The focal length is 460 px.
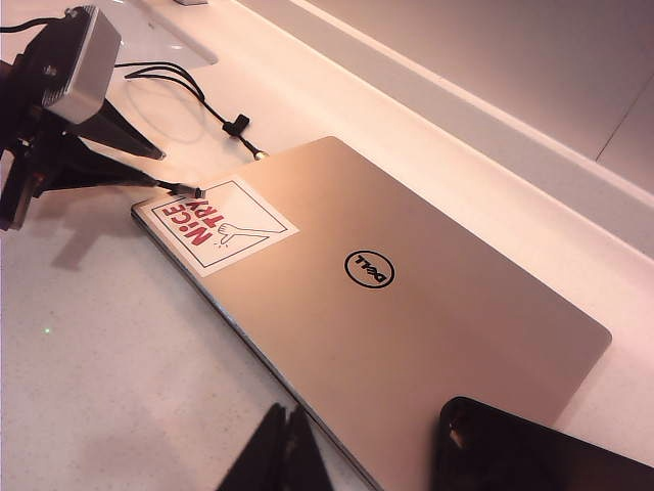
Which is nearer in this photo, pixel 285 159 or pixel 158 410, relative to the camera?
pixel 158 410

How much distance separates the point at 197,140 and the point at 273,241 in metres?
0.18

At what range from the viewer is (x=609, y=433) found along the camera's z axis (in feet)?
1.06

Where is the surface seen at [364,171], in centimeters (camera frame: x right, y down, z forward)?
(3.1, -7.2, 46.0)

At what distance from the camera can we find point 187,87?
1.823 ft

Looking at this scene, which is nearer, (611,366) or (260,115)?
(611,366)

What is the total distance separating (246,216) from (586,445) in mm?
286

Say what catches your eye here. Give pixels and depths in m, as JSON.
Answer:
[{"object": "black phone", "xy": [531, 454], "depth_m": 0.271}, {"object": "red-lettered sticker", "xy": [220, 224], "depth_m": 0.371}]

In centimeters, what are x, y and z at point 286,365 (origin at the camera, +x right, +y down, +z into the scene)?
(-2.9, 7.6, 29.2)

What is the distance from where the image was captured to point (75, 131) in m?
0.36

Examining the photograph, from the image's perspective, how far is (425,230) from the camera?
0.41 metres

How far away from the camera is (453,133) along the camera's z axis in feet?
1.92

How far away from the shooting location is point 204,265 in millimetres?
338

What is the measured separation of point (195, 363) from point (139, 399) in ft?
0.13

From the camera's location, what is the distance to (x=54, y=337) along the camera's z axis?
0.30 meters

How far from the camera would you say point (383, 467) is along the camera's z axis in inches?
10.09

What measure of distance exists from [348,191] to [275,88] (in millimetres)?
242

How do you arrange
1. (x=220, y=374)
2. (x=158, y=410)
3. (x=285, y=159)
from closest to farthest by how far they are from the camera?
(x=158, y=410)
(x=220, y=374)
(x=285, y=159)
